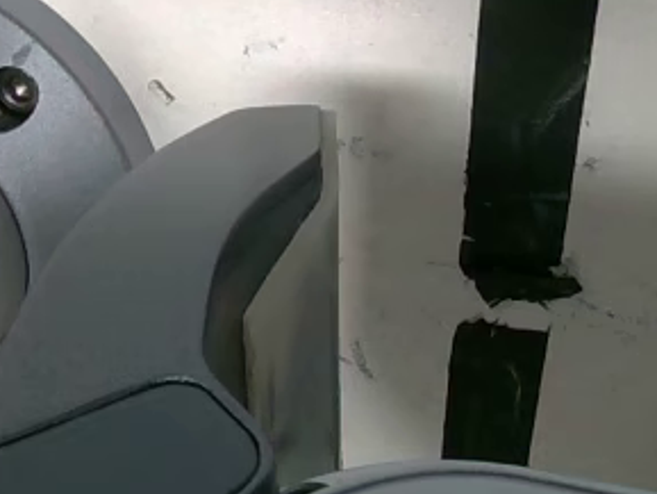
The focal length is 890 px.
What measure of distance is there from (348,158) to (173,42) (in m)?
0.040

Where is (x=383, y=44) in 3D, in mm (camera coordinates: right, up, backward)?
(10, 37, -160)

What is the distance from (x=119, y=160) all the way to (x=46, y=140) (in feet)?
0.048

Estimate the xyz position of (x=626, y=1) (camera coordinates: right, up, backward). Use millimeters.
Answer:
(49, 40, -146)

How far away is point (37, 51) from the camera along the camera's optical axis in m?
0.164

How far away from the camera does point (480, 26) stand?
153 mm

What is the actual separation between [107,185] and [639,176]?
10.0 cm

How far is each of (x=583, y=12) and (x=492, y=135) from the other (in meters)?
0.027

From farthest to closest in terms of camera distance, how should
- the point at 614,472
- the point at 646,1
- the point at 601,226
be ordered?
the point at 614,472
the point at 601,226
the point at 646,1

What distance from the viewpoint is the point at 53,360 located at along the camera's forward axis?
0.080 metres

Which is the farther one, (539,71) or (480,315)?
(480,315)

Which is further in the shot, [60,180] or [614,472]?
[614,472]

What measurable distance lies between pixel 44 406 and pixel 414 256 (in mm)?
114

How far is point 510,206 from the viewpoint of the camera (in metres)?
0.170

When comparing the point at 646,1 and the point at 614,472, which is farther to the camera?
the point at 614,472

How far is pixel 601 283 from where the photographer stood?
0.570ft

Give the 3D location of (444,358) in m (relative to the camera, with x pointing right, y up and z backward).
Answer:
(0.025, -0.024, -0.192)

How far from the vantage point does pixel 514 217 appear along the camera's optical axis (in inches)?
6.72

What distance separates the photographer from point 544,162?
164mm

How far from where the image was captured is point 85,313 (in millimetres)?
85

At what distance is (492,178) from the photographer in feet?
0.550

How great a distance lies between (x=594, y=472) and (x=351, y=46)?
109mm

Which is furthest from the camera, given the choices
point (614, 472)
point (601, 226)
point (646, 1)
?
point (614, 472)
